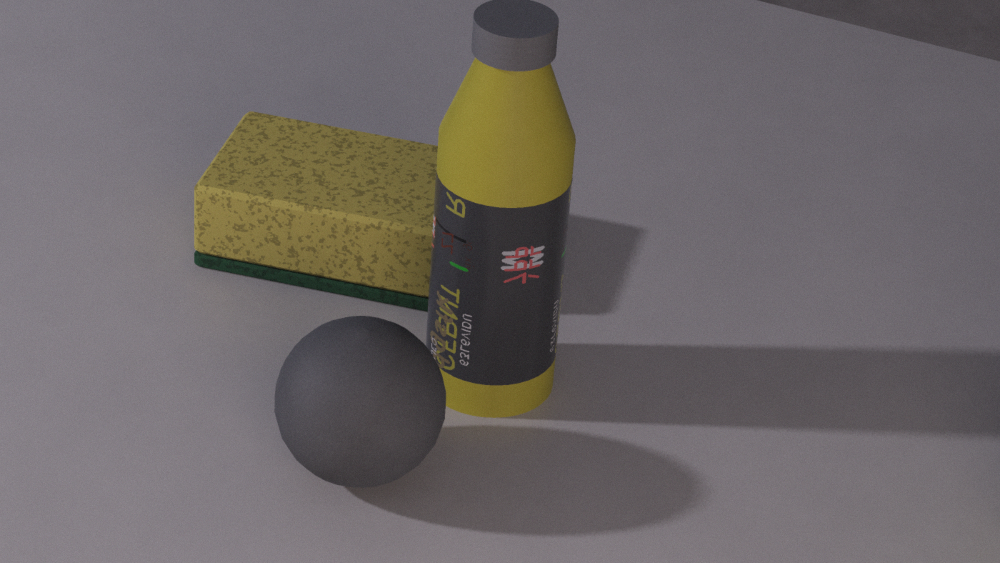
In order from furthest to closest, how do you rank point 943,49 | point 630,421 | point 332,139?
point 943,49, point 332,139, point 630,421

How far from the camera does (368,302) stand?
1031mm

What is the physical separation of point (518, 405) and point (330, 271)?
0.106 meters

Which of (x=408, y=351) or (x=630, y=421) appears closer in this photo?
(x=408, y=351)

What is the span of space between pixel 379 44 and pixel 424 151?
16.6 cm

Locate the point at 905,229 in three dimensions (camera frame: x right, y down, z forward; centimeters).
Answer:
(17.3, -2.2, 110.3)

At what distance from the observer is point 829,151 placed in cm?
115.4

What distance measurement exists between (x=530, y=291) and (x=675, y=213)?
173mm

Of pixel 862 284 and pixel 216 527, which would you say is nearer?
pixel 216 527

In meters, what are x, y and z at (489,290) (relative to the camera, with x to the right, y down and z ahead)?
(-0.004, 0.003, 0.940)

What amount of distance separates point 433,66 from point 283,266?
0.644 ft

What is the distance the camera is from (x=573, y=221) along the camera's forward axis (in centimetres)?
109.1

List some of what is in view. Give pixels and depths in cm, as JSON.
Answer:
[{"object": "ball", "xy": [360, 401], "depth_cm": 89.3}]

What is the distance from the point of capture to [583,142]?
1.147m

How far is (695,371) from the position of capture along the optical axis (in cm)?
100.6

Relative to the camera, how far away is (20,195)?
1080mm

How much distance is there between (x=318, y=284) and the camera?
1033 millimetres

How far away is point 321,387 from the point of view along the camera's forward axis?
89.6 cm
